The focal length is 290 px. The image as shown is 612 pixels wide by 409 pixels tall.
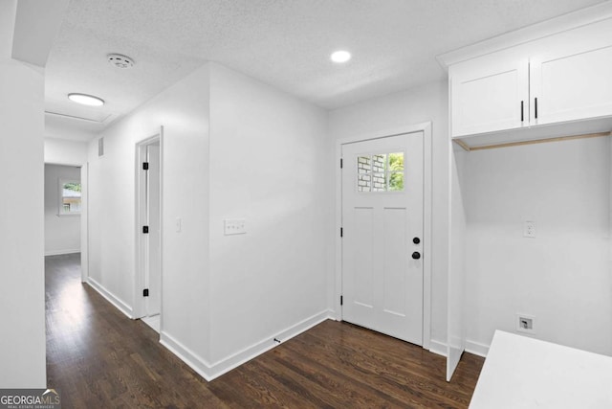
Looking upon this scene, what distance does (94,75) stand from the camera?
258cm

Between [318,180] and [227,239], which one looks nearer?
[227,239]

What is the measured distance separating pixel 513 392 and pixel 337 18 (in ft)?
6.62

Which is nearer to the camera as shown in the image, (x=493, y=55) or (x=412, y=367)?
(x=493, y=55)

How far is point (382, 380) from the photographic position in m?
2.22

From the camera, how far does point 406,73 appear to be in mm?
2514

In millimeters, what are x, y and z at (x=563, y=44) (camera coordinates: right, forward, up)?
(1593, 1780, 987)

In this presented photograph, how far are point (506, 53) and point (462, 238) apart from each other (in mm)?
1426

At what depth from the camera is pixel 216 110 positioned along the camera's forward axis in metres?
2.32

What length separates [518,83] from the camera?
1929mm

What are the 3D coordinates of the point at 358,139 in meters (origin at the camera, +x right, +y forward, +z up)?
(0.58, 3.20, 0.72)

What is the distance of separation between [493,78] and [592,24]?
1.71 feet

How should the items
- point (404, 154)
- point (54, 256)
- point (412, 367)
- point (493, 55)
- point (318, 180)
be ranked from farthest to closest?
point (54, 256) → point (318, 180) → point (404, 154) → point (412, 367) → point (493, 55)

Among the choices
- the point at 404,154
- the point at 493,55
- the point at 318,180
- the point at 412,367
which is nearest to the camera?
the point at 493,55

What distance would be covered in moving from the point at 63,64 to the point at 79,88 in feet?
1.75

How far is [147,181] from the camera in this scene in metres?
3.39

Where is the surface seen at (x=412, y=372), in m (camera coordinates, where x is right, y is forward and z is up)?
(0.87, 2.34, -1.36)

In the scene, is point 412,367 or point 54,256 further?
point 54,256

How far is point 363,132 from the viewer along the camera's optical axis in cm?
317

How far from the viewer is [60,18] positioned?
1149mm

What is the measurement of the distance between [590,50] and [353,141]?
6.34 feet

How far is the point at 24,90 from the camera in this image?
139cm

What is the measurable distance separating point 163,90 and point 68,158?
3.33m
